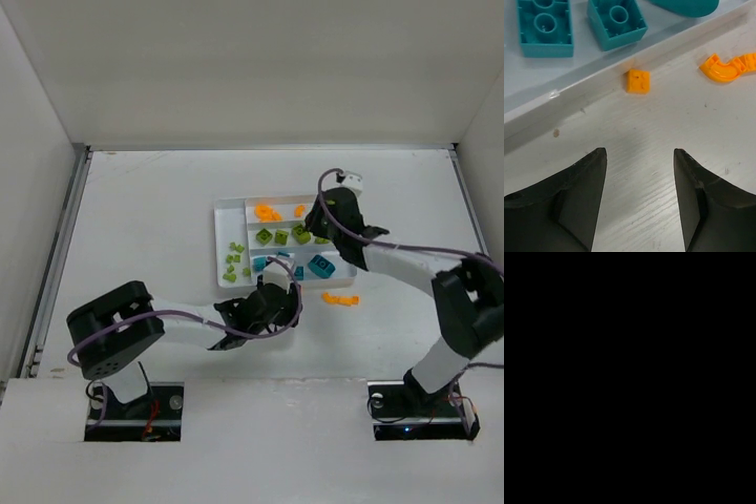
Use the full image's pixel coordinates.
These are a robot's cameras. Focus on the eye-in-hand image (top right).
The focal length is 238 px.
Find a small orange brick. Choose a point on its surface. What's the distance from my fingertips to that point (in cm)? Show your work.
Where the fingertips would meet: pixel (642, 153), depth ≈ 14.9 cm
Small orange brick: pixel (637, 81), depth ≈ 18.2 cm
Forward = object depth - fingertip depth = 18.2 - 14.9 = 3.3 cm
Right of the fingertips ≈ -0.5 cm
Down from the fingertips ≈ -5.2 cm
Straight-line distance = √(forward² + right² + down²) = √(3.3² + (-0.5)² + (-5.2)²) = 6.2 cm
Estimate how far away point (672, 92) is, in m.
0.199
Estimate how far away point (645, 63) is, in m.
0.190
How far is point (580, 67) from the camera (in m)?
0.173
